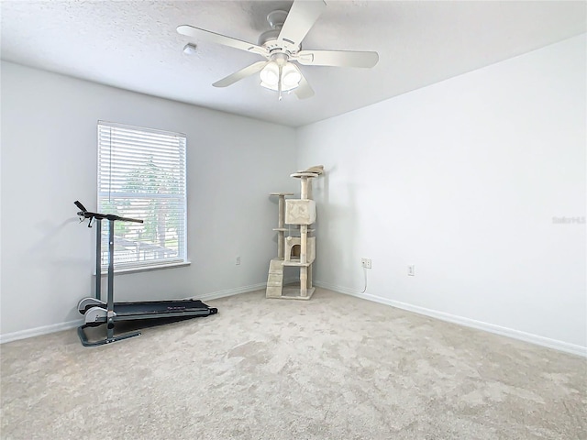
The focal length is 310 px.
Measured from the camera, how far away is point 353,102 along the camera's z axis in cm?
381

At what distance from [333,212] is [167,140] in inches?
92.0

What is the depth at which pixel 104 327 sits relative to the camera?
10.0 ft

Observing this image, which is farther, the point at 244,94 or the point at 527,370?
the point at 244,94

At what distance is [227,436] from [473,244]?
8.79ft

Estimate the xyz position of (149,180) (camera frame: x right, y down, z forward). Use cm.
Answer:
(-164, -46, 357)

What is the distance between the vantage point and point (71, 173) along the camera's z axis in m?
3.05

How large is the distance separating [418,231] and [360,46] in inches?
79.0

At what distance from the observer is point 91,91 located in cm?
313

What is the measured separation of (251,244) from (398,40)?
3030 mm

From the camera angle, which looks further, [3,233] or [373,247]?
[373,247]

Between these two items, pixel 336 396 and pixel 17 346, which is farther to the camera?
pixel 17 346

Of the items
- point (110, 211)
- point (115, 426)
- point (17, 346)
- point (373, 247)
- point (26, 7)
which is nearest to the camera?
point (115, 426)

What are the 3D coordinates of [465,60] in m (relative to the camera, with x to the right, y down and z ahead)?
(1.52, -1.40, 2.76)

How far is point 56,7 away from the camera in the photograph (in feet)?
6.49

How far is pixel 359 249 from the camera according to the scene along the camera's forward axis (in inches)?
162

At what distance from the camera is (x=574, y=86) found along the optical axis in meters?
2.45

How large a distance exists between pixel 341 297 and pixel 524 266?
2028mm

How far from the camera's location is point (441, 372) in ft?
7.22

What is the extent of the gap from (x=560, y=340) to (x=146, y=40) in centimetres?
402

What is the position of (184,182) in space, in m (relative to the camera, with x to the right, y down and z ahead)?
(-1.33, -0.46, 3.84)

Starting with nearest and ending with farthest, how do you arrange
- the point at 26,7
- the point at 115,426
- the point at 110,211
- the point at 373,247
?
the point at 115,426 → the point at 26,7 → the point at 110,211 → the point at 373,247

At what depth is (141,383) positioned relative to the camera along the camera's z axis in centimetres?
206
